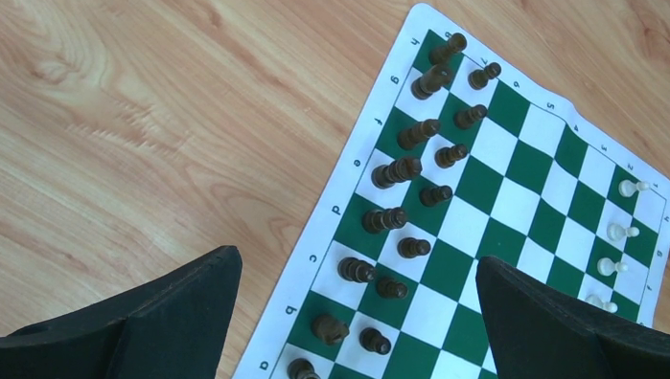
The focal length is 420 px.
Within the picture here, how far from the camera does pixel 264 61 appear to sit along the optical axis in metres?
0.290

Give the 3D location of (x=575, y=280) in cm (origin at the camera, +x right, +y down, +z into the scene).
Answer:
(20.9, 7.9, 34.2)

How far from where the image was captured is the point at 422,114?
32.0 centimetres

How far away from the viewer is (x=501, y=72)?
34.8cm

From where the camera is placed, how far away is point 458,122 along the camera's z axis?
0.324m

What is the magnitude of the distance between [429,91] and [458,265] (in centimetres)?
13.4

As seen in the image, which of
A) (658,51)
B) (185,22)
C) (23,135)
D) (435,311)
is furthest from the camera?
(658,51)

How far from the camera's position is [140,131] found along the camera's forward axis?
26.1cm

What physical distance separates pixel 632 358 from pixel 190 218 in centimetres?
24.3

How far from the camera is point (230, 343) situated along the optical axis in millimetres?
258

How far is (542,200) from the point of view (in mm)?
343

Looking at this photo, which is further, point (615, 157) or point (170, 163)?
point (615, 157)

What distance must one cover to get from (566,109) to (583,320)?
1.105 feet

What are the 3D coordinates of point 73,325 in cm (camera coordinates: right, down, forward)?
(-4.9, 2.5, 7.8)

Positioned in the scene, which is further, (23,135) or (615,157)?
(615,157)

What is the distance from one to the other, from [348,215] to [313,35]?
0.432 ft

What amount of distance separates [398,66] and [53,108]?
0.228 metres

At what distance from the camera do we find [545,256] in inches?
13.25

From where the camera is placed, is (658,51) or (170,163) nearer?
(170,163)

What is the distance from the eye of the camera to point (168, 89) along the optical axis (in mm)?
269

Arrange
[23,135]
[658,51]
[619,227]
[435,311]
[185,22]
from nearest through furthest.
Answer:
1. [23,135]
2. [185,22]
3. [435,311]
4. [619,227]
5. [658,51]

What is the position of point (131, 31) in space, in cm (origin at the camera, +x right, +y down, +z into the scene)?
(-12.6, -9.8, 26.8)
